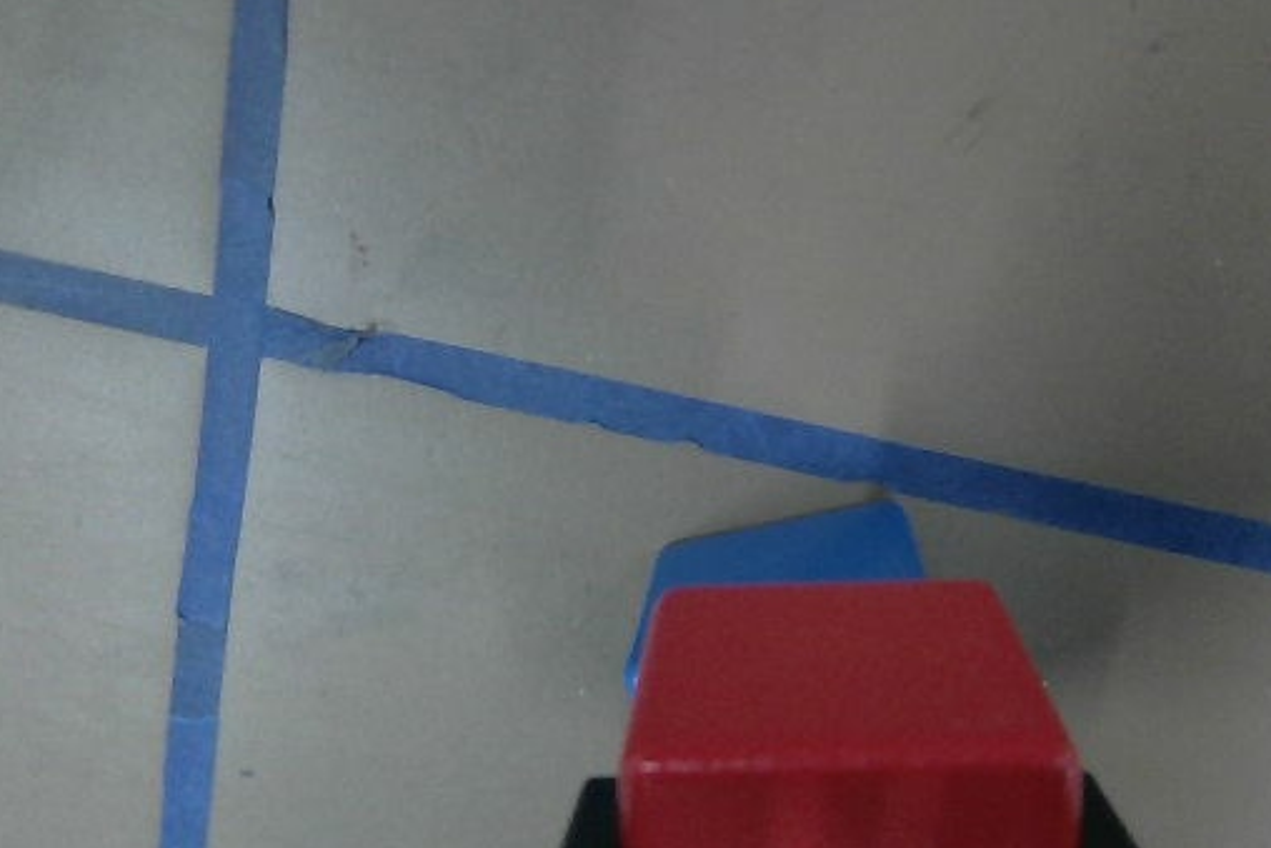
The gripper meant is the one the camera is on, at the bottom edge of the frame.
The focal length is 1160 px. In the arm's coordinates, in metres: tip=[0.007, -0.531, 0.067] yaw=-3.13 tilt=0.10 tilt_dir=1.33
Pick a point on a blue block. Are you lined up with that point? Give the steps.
Blue block: pixel (861, 541)
Going straight down, the gripper lands at: (833, 836)
Error right in the image ≈ 0.008 m
Error up in the image ≈ 0.026 m
Image right, in the arm's axes = (cos(yaw), sin(yaw)) = (cos(-3.13), sin(-3.13)) = (-1.000, -0.012)
Image up, in the arm's axes = (-sin(yaw), cos(yaw)) = (0.012, -1.000)
Move = error right × image right + error up × image up = 0.008 × (-1.000, -0.012) + 0.026 × (0.012, -1.000) = (-0.008, -0.026) m
Goal = tip + move = (0.007, -0.531) + (-0.008, -0.026) = (-0.001, -0.557) m
Distance to move = √((-0.008)² + (-0.026)²) = 0.027 m
Lined up (within 0.02 m)? 0.027 ≥ 0.02, so no
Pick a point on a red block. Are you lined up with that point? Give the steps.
Red block: pixel (851, 779)
Going straight down, the gripper lands at: (833, 836)
Error right in the image ≈ 0.001 m
Error up in the image ≈ 0.025 m
Image right, in the arm's axes = (cos(yaw), sin(yaw)) = (cos(-3.13), sin(-3.13)) = (-1.000, -0.012)
Image up, in the arm's axes = (-sin(yaw), cos(yaw)) = (0.012, -1.000)
Move = error right × image right + error up × image up = 0.001 × (-1.000, -0.012) + 0.025 × (0.012, -1.000) = (-0.001, -0.025) m
Goal = tip + move = (0.007, -0.531) + (-0.001, -0.025) = (0.006, -0.556) m
Distance to move = √((-0.001)² + (-0.025)²) = 0.025 m
Lined up (within 0.02 m)? 0.025 ≥ 0.02, so no
